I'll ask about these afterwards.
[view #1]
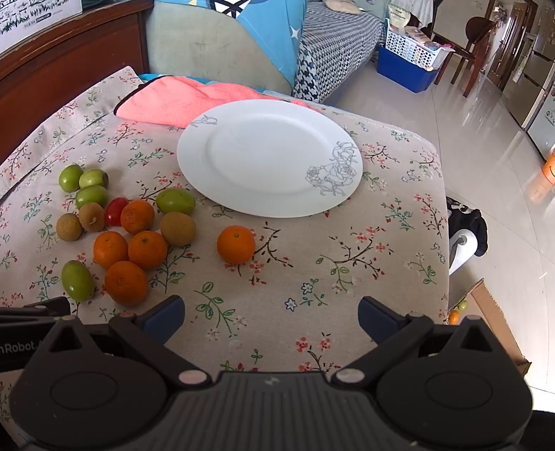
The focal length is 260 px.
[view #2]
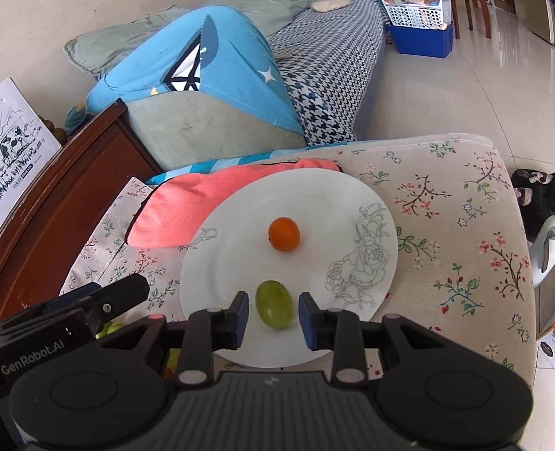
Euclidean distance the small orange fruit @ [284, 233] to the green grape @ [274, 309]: 73 mm
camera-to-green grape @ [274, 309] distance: 191 mm
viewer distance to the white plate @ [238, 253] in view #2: 264 mm
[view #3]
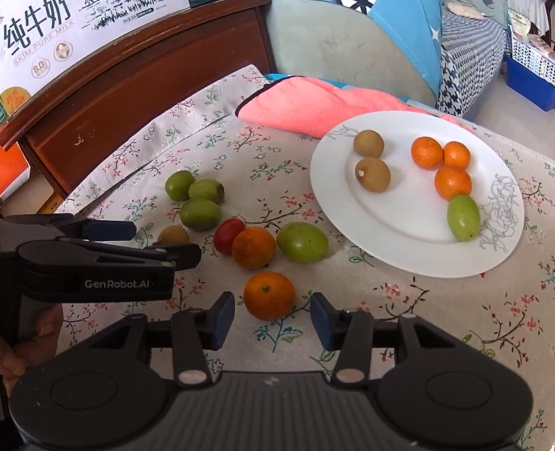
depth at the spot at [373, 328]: 83 mm
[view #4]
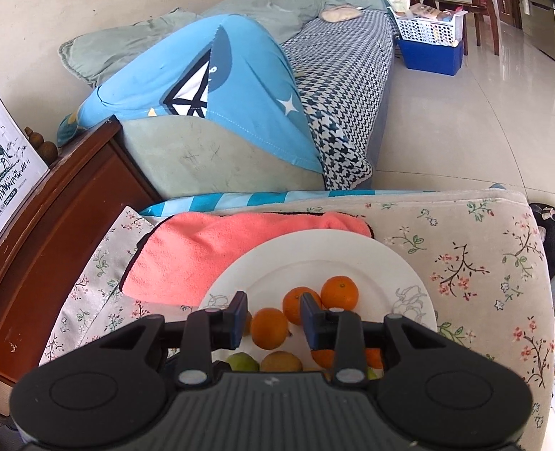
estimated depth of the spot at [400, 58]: 1364 mm
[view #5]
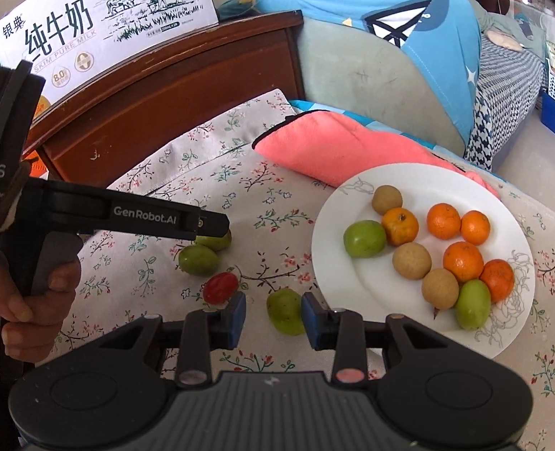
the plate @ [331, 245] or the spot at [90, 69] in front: the plate @ [331, 245]
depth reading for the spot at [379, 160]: 268 mm
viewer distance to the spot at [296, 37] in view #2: 769 mm
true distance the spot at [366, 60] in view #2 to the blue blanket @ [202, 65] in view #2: 730 mm
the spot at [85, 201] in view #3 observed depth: 292 mm
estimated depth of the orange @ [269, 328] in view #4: 182 mm
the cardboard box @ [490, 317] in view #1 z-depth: 482 mm
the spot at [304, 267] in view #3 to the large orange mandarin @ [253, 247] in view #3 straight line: 39 mm
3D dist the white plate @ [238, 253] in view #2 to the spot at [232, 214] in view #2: 51 mm
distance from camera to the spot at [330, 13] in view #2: 994 mm
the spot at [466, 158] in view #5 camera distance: 328 mm
